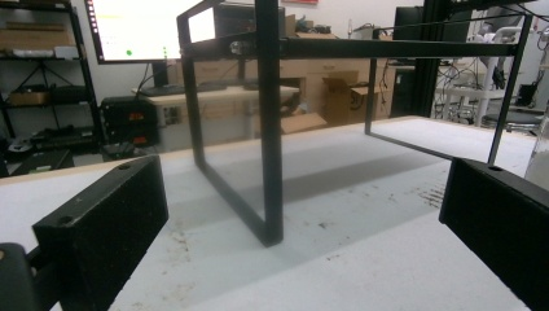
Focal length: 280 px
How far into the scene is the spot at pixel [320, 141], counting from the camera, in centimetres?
About 48.7 cm from the camera.

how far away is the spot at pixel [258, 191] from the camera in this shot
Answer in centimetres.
It's about 24.0 cm away.

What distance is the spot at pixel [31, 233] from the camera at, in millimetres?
Somewhere near 233 mm.

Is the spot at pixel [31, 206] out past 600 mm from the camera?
Nope.

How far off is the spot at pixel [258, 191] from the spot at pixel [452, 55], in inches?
Around 8.8 in, point to point.

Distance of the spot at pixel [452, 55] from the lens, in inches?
The depth is 10.5 in.

